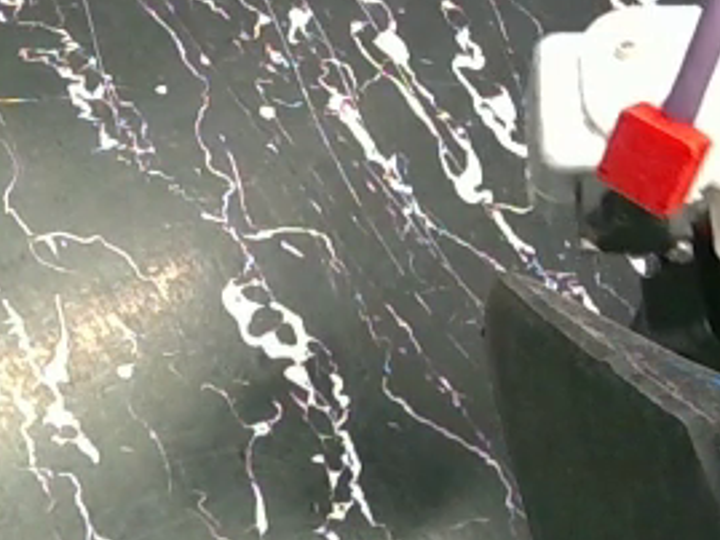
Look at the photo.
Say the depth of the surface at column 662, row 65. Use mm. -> 251 mm.
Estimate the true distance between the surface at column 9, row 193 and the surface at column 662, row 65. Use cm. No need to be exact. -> 26 cm.
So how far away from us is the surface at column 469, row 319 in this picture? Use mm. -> 473 mm.
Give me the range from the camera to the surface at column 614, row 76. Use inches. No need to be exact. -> 10 in.
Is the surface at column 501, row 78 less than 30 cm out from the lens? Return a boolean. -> False
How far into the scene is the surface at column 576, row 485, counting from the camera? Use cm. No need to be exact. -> 12 cm.
